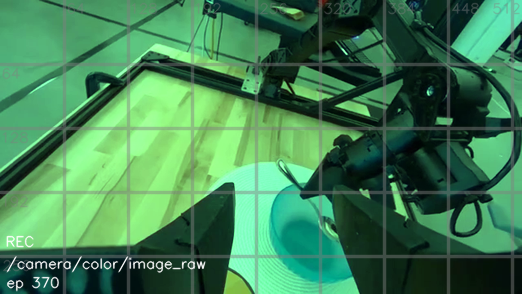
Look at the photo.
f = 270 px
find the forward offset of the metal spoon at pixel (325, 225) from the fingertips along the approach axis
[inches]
Roughly 10.9 inches
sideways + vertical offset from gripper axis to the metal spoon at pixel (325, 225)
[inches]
Right: 3.7 inches / down: 8.4 inches
